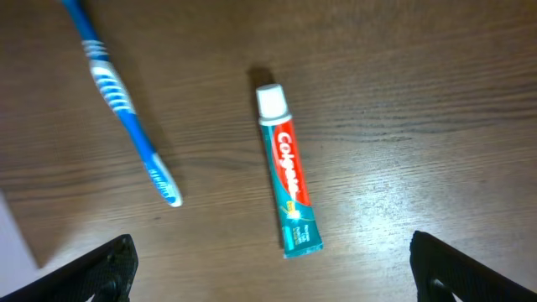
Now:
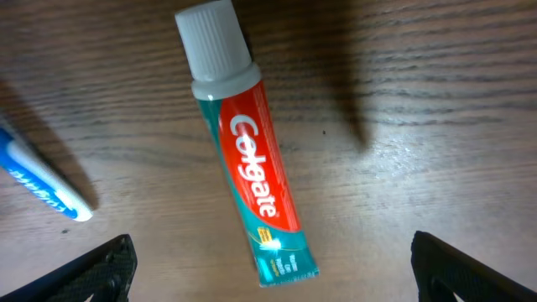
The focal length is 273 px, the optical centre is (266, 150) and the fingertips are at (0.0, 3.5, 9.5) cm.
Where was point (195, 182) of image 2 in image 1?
[248, 178]
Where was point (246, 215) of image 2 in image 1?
[280, 191]
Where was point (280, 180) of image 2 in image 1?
[300, 171]
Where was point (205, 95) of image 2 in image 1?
[266, 123]
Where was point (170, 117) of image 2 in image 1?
[240, 139]
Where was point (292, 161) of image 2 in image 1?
[304, 164]
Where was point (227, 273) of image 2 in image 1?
[260, 251]
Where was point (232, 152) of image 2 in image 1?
[276, 151]
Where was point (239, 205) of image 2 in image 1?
[277, 186]
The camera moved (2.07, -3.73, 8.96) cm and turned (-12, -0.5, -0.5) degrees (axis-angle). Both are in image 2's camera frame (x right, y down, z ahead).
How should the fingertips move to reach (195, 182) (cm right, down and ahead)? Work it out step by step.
Match in image 1: (248, 178)
Lens distortion: small
With the camera's turn undone = (248, 178) rotated by (12, 0.5, 0.5) degrees = (250, 120)
Disparity in y = 120 - 182 = -62 px
Pixels from centre = 120 - 150 = -30 px
Depth = (focal length · move down - pixels from centre · move ahead) / disparity = (273 · (-3.73) - (-30) · 8.96) / (-62) = (-1018.29 - (-268.8)) / (-62) = -749.49 / (-62) = 12.1 cm
Right of the camera = (x - centre x) · depth / focal length = (195 - 266) · 12.1 / 273 = -3.1 cm
Down from the camera = (y - centre y) · depth / focal length = (182 - 150) · 12.1 / 273 = 1.4 cm
From the fingertips = (right, down, depth) - fingertips = (-3.1, 1.4, 12.1) - (0.0, 3.5, 9.5) = (-3.1, -2.1, 2.6) cm
Would closing now pinch that exact spot? no
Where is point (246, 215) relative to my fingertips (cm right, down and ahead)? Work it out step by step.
Match in image 1: (280, 191)
Lens distortion: small
With the camera's turn undone = (280, 191) rotated by (12, 0.5, 0.5) degrees = (282, 134)
Disparity in y = 134 - 215 = -81 px
Pixels from centre = 134 - 150 = -16 px
Depth = (focal length · move down - pixels from centre · move ahead) / disparity = (273 · (-3.73) - (-16) · 8.96) / (-81) = (-1018.29 - (-143.36)) / (-81) = -874.93 / (-81) = 10.8 cm
Right of the camera = (x - centre x) · depth / focal length = (246 - 266) · 10.8 / 273 = -0.8 cm
Down from the camera = (y - centre y) · depth / focal length = (215 - 150) · 10.8 / 273 = 2.6 cm
From the fingertips = (right, down, depth) - fingertips = (-0.8, 2.6, 10.8) - (0.0, 3.5, 9.5) = (-0.8, -0.9, 1.3) cm
Would closing now pinch that exact spot? no
